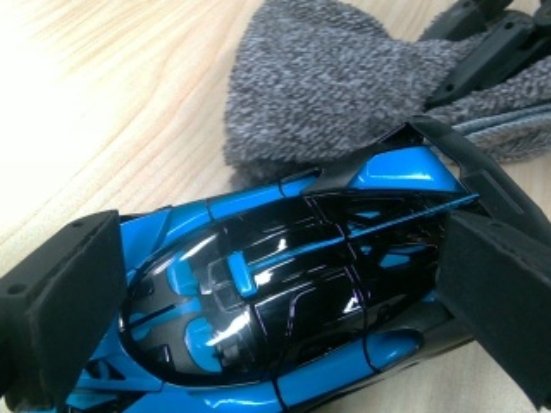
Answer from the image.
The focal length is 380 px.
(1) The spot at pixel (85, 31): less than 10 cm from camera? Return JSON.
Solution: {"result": false}
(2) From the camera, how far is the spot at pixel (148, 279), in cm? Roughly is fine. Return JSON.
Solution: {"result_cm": 10}
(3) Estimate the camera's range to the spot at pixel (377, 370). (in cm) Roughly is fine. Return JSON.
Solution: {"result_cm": 10}
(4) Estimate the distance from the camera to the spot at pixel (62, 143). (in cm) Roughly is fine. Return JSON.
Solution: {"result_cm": 15}
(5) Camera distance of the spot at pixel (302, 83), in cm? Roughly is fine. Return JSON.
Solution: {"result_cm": 12}
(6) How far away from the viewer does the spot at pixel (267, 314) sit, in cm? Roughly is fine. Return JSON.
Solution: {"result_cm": 9}
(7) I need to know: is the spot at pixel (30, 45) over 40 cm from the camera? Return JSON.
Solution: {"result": false}
